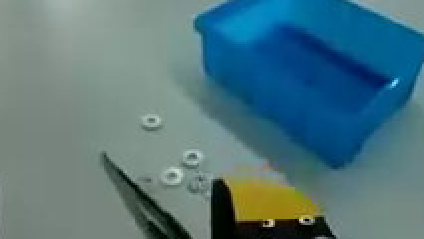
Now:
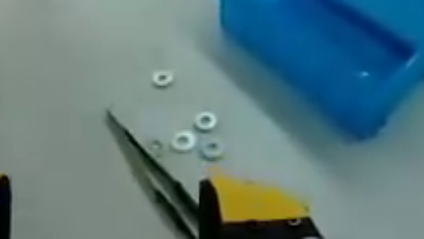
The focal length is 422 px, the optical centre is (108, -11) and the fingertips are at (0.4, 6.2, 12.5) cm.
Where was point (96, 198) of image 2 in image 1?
[95, 230]
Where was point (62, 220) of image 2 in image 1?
out of view
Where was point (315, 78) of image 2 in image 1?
[294, 114]
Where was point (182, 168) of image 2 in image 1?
[172, 201]
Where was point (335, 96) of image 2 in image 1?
[314, 129]
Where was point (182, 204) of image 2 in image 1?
[174, 233]
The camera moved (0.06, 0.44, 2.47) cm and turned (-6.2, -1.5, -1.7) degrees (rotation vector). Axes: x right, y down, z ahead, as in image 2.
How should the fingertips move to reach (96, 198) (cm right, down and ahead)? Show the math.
Same point in image 1: (95, 230)
Lens distortion: too large to triangulate
Estimated depth ~ 22.2 cm
Right of the camera ~ -0.7 cm
Down from the camera ~ 12.1 cm
From the fingertips = (right, down, depth) - fingertips = (-0.7, 12.1, 22.2) - (0.4, 6.2, 12.5) = (-1.1, 5.9, 9.7) cm
Would closing now pinch that exact spot? no
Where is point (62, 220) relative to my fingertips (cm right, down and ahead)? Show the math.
Same point in image 1: out of view, so can't triangulate
Estimated depth ~ 21.2 cm
Right of the camera ~ -2.6 cm
Down from the camera ~ 13.1 cm
From the fingertips = (right, down, depth) - fingertips = (-2.6, 13.1, 21.2) - (0.4, 6.2, 12.5) = (-3.0, 6.9, 8.7) cm
Would closing now pinch that exact spot? no
